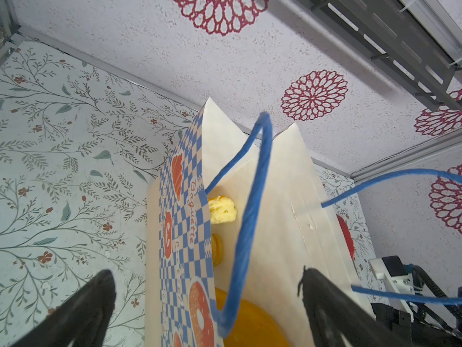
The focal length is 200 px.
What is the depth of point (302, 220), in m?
0.23
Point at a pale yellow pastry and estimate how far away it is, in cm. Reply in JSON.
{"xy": [221, 204], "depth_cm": 35.1}
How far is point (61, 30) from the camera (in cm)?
44.9
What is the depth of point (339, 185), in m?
0.76
